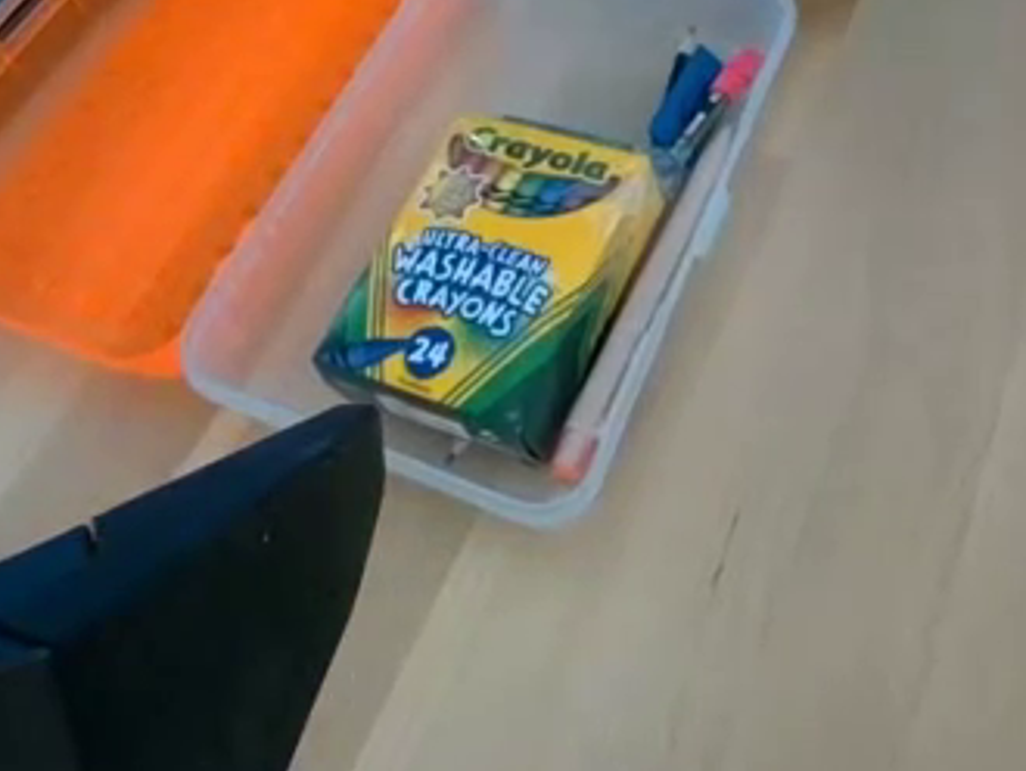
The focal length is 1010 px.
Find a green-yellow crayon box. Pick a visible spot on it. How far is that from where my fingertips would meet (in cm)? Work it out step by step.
Where the fingertips would meet: at (754, 466), depth ≈ 11.0 cm
Green-yellow crayon box: at (502, 262), depth ≈ 30.5 cm
Ahead = object depth - fingertip depth = 30.5 - 11.0 = 19.5 cm
Right of the fingertips ≈ -5.8 cm
Down from the fingertips ≈ -2.7 cm
Straight-line distance = sqrt(ahead^2 + right^2 + down^2) = sqrt(19.5^2 + (-5.8)^2 + (-2.7)^2) = 20.5 cm
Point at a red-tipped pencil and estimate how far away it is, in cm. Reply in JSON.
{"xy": [626, 355], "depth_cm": 31.0}
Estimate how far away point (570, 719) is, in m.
0.28
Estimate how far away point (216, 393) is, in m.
0.31
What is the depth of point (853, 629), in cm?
29.2
